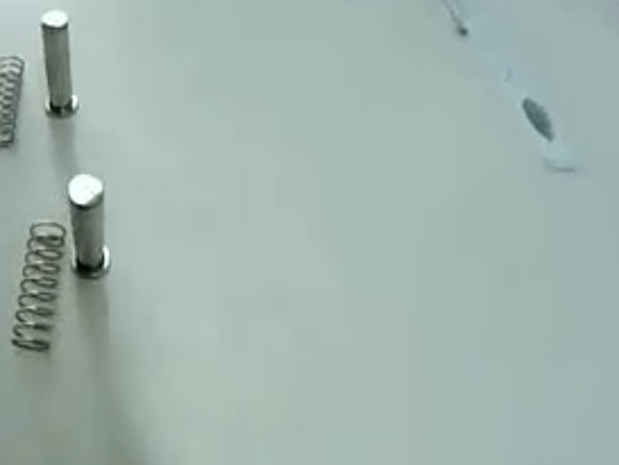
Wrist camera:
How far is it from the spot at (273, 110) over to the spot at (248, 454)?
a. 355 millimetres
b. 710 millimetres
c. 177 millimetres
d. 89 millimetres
c
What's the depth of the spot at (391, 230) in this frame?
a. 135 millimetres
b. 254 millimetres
b
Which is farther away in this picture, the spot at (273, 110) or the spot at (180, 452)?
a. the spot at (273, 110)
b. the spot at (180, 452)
a
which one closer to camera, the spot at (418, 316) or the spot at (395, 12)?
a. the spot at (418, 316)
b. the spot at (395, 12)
a
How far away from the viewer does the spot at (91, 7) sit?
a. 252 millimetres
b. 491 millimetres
a
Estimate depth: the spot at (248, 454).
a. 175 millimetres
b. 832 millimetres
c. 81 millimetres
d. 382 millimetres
a
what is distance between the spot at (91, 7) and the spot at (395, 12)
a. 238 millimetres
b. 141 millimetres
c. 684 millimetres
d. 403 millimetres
a
